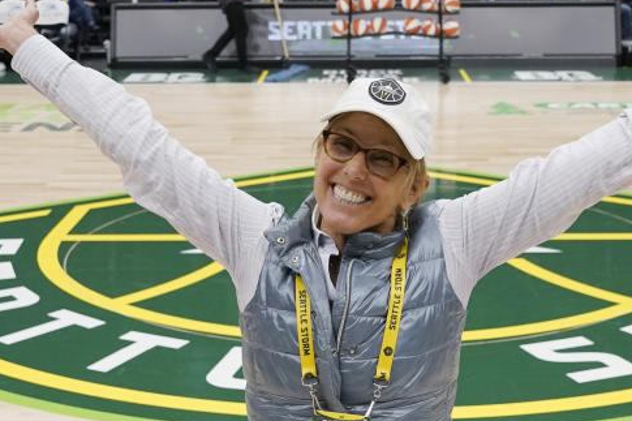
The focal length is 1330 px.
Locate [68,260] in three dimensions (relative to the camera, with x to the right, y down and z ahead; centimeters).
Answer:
(-139, 28, 753)

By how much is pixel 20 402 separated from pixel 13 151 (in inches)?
231

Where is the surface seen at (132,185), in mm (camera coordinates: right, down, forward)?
(-303, -40, 2213)

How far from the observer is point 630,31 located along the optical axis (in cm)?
1721

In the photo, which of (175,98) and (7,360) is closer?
(7,360)

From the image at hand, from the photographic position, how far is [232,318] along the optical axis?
651cm

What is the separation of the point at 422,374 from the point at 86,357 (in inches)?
160

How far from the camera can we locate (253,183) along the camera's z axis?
9.48 m

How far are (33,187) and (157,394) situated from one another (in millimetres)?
4351

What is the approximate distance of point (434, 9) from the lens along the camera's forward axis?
1555cm

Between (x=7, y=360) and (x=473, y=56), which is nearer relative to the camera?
(x=7, y=360)

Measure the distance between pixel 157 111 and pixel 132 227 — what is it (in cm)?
490

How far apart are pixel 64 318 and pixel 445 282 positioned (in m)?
4.60

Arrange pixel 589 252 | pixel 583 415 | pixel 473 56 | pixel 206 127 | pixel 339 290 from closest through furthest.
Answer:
1. pixel 339 290
2. pixel 583 415
3. pixel 589 252
4. pixel 206 127
5. pixel 473 56

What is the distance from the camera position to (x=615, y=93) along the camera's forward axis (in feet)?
46.5

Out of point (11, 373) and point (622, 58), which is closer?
point (11, 373)

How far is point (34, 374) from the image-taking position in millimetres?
5709

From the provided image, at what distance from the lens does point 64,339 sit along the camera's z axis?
242 inches

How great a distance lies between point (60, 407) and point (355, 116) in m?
3.53

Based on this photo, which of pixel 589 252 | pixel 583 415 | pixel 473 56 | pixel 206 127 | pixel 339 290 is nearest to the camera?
pixel 339 290

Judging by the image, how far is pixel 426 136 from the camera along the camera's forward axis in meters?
2.10

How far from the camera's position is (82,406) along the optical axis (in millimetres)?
5338

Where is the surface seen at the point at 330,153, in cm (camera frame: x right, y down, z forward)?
(2, -9, 212)
